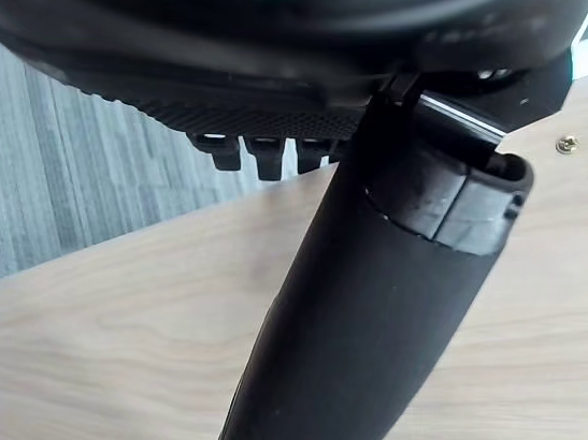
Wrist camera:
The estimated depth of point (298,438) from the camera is 6.0 centimetres.
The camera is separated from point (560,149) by 13.1 centimetres.
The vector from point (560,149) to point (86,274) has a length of 40.3 centimetres.
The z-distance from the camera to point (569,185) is 12.7 centimetres.
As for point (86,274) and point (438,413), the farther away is point (86,274).
